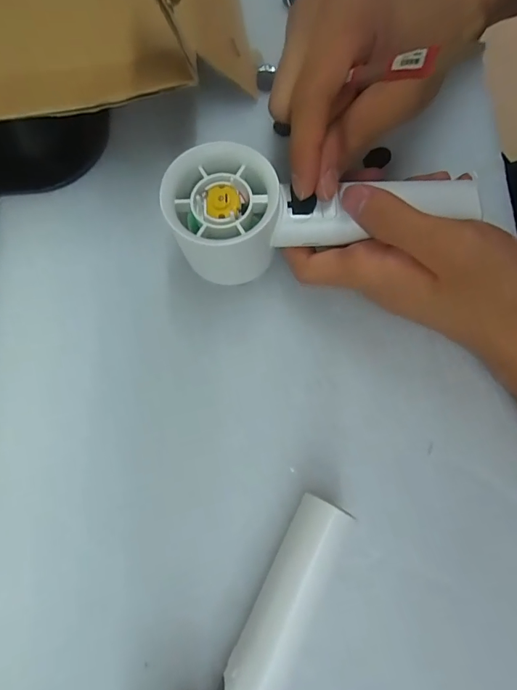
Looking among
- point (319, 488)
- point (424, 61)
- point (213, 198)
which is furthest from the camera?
point (319, 488)

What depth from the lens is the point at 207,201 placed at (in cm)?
20.1

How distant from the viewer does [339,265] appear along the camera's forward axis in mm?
205

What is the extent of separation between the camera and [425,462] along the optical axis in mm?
236

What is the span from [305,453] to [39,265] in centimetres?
18.6

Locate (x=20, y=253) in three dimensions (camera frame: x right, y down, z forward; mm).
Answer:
(-137, -53, 242)

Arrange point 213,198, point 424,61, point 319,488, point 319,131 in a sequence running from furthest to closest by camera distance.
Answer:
point 319,488 → point 213,198 → point 319,131 → point 424,61

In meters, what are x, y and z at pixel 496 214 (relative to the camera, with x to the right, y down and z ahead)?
(0.157, -0.086, 0.265)

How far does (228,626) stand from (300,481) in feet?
0.245

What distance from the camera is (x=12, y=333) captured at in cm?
23.6

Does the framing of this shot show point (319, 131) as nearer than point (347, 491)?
Yes

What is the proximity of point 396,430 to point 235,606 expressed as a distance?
4.77 inches

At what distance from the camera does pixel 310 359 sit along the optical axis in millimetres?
240

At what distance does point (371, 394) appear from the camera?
23.6 cm

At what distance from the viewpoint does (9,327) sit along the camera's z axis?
0.236 meters

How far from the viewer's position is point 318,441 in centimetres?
23.2

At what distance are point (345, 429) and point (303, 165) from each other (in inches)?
5.54

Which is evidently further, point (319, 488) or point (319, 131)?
point (319, 488)

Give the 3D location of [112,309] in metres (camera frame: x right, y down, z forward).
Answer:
(-0.084, -0.021, 0.244)

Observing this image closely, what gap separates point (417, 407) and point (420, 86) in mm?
165

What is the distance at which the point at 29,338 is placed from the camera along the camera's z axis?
237 mm

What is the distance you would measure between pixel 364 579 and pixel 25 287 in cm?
24.8
